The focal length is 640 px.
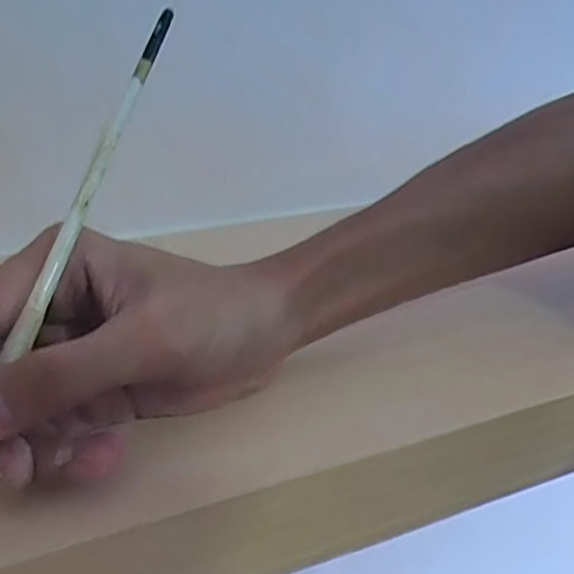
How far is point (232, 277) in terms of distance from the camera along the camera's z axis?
240 millimetres

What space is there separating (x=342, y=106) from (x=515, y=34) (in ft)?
0.47

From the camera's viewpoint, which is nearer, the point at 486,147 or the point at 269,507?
the point at 269,507

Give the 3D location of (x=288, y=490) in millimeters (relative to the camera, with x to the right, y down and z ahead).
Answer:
(0, 68, 211)

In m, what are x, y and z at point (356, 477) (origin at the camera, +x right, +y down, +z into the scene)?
(0.024, 0.066, 0.221)

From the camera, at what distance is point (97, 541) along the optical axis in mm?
189

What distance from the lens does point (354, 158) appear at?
529 mm

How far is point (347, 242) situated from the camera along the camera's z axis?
278 millimetres

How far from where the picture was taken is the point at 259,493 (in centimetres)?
20.8

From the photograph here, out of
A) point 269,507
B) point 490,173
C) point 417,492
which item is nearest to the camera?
point 269,507

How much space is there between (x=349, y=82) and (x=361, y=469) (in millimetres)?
290

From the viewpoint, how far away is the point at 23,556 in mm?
182

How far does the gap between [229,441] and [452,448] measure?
3.25 inches

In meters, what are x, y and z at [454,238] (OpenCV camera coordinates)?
(0.078, -0.022, 0.297)

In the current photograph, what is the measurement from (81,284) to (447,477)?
5.91 inches

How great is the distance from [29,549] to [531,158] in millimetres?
256

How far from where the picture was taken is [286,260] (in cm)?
26.7

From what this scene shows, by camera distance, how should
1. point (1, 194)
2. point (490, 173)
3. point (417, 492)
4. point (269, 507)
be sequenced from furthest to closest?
point (1, 194) > point (490, 173) > point (417, 492) > point (269, 507)

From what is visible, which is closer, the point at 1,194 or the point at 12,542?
the point at 12,542

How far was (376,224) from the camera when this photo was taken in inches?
11.15

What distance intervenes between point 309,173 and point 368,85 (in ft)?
0.40

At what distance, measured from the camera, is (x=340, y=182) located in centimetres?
55.7
